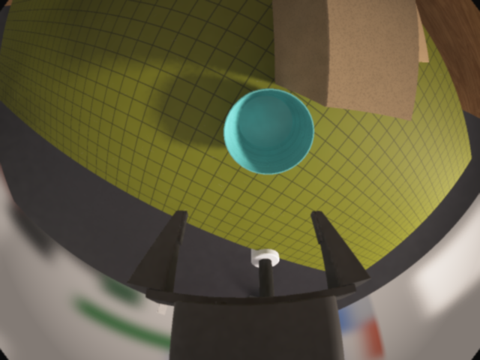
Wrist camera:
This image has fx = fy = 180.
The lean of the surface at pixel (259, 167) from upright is 4°.
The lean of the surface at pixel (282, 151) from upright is 20°.
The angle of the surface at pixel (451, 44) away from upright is 0°.
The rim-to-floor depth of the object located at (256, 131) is 7.2 cm.
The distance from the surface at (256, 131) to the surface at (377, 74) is 26.4 cm.
